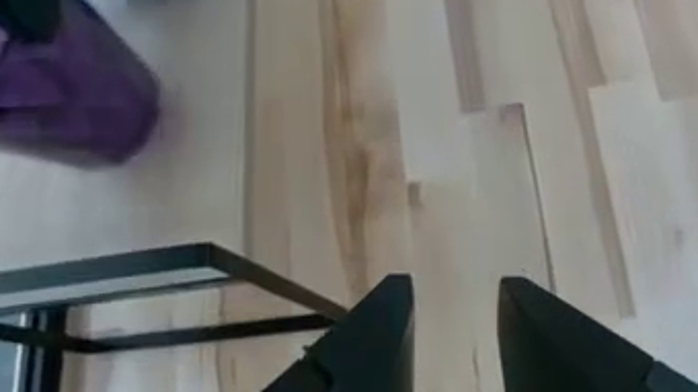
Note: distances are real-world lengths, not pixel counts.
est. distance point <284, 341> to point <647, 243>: 10in
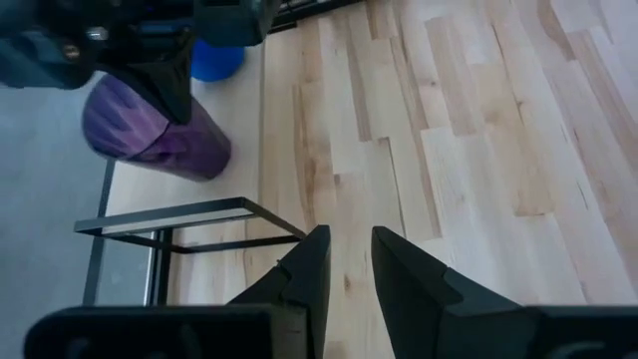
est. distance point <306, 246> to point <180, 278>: 19in
